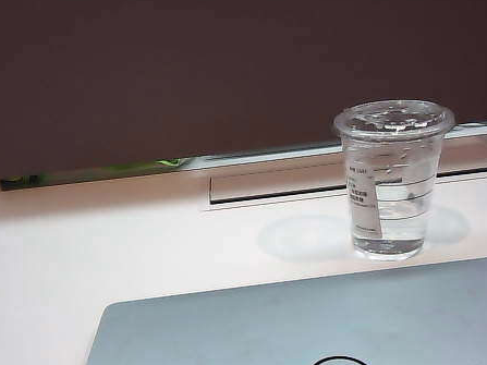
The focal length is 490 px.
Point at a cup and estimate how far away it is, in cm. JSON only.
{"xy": [393, 180], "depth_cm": 39.6}
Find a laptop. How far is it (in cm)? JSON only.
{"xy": [373, 343], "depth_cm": 31.5}
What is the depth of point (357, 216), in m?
0.425
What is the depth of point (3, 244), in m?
0.560
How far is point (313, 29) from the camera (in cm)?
62.7
